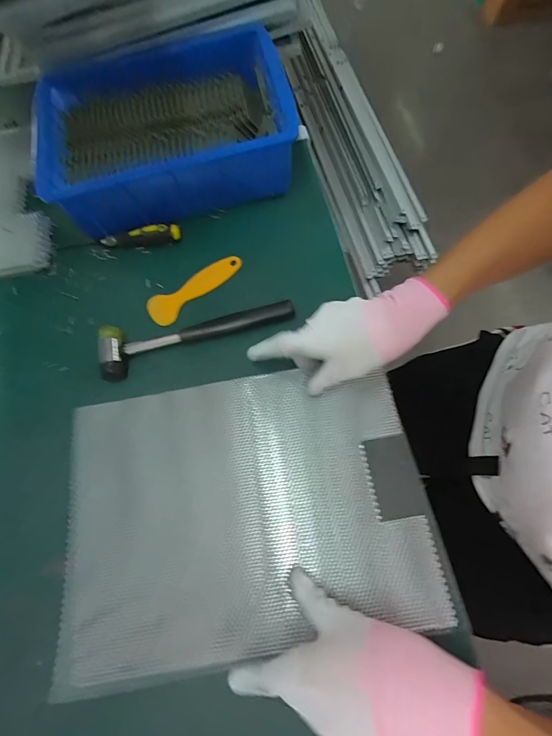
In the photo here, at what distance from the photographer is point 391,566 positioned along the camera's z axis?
1.033 feet

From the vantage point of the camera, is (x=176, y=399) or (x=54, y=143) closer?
(x=176, y=399)

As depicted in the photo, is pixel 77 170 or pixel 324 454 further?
pixel 77 170

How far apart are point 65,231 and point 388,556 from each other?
530mm

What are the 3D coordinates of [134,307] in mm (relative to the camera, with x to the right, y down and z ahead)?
(-169, -72, 422)

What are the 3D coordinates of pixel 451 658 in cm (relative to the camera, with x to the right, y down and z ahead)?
(12.2, 20.3, 24.7)

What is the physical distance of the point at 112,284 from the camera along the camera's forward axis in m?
0.433

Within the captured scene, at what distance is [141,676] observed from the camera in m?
0.281

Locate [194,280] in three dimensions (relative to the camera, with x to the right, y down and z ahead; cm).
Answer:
(-9.9, -10.6, 42.9)

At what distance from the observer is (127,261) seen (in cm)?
44.2

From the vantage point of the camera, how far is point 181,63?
0.467 meters

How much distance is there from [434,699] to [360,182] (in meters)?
0.684

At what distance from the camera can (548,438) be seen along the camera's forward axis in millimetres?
270

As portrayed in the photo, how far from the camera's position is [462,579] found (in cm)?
45.5

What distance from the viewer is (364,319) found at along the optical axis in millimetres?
322

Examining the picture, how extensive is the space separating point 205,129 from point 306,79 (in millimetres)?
455

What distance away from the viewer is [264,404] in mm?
376

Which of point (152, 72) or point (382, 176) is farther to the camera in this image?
point (382, 176)

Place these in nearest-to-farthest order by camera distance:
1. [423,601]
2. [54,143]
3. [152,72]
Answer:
[423,601], [54,143], [152,72]

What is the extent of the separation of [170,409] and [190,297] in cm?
14.0

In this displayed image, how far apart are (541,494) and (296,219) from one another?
0.398m

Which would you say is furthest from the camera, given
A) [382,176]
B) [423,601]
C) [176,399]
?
[382,176]

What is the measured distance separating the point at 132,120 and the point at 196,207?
0.138m
